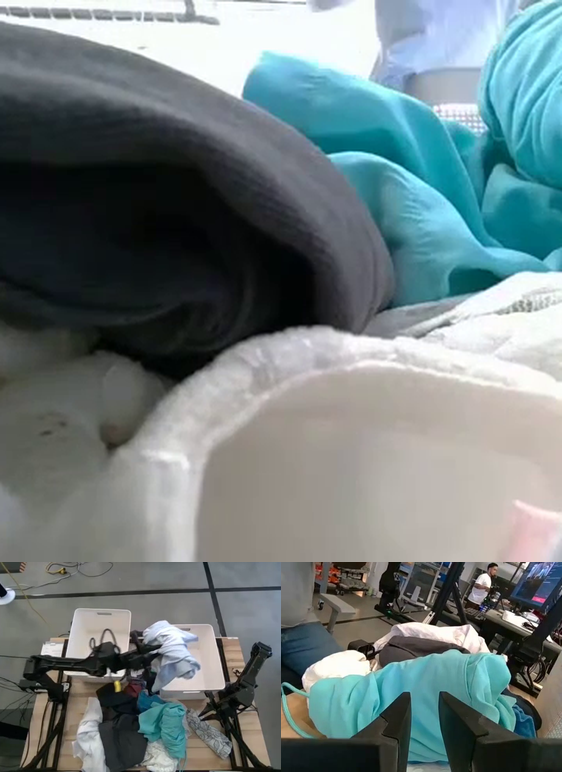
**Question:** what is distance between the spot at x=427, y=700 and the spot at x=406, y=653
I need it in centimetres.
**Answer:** 25.7 cm

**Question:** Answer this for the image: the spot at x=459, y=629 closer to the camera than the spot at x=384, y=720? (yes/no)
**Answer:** No

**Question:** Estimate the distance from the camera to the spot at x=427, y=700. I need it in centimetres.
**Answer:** 19.4 cm

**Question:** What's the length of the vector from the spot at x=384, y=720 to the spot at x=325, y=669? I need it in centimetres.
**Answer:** 29.5 cm

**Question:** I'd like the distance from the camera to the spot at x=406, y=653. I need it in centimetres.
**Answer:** 43.9 cm

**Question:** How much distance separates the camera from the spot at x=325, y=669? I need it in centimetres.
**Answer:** 32.0 cm

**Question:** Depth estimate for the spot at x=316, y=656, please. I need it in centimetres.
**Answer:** 61.8 cm

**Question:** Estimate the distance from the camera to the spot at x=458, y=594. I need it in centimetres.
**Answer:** 71.5 cm

